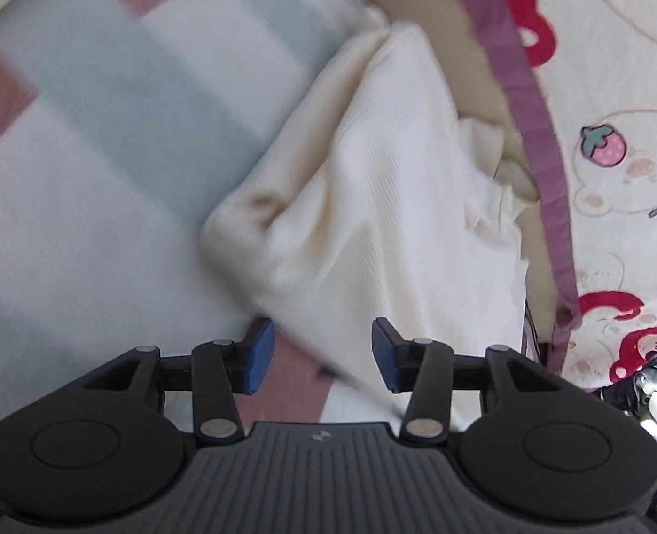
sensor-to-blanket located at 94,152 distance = 11 centimetres
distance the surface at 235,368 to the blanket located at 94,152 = 9 centimetres
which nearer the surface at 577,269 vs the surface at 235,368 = the surface at 235,368
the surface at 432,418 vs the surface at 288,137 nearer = the surface at 432,418
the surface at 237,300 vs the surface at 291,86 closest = the surface at 237,300
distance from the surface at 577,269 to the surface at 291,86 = 59 centimetres
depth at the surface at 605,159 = 34 centimetres
